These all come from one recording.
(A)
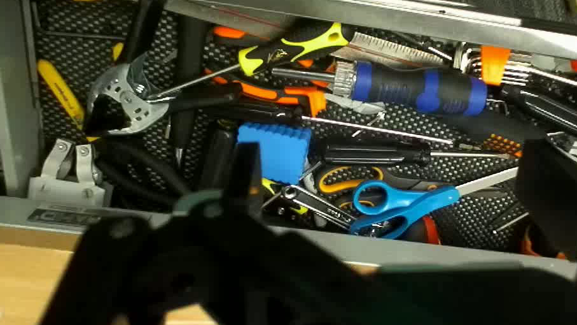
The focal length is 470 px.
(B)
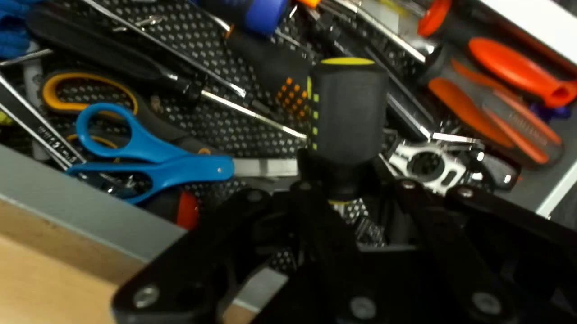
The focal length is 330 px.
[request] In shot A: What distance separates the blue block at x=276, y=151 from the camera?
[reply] 17.3 inches, roughly.
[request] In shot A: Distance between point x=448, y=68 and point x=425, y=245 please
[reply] That's roughly 7.5 inches.
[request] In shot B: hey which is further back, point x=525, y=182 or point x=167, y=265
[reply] Point x=525, y=182.
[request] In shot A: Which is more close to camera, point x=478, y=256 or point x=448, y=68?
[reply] Point x=448, y=68 is nearer the lens.
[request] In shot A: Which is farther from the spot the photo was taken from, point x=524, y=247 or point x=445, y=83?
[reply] Point x=524, y=247 is the farther one.
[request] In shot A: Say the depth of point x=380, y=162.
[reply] Depth: 18.2 inches.
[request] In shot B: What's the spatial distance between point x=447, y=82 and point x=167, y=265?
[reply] Somewhere around 10.2 inches.
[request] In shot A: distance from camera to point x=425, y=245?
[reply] Maybe 19.3 inches.
